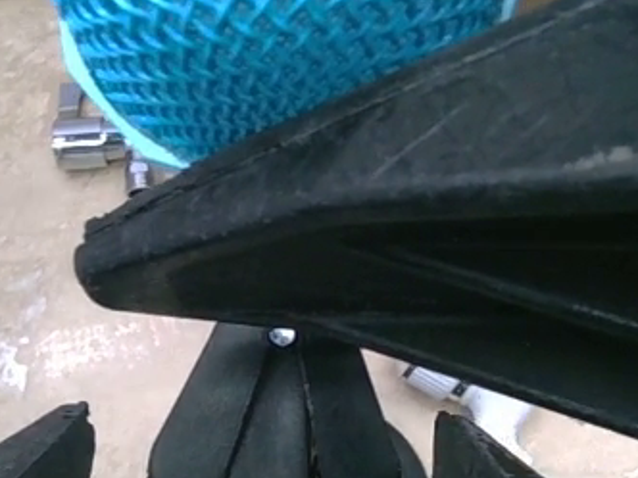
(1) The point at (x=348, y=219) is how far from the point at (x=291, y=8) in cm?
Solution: 1.7 centimeters
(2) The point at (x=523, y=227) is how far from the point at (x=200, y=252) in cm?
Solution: 3.0 centimeters
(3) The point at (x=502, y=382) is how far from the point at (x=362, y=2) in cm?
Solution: 4.8 centimeters
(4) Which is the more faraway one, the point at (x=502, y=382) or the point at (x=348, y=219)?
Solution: the point at (x=502, y=382)
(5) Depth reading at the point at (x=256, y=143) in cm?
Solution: 7.4 centimeters
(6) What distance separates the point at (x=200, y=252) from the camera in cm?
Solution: 7.9 centimeters
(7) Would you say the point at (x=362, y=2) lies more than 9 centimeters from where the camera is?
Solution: no
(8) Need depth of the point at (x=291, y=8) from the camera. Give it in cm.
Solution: 6.3 centimeters
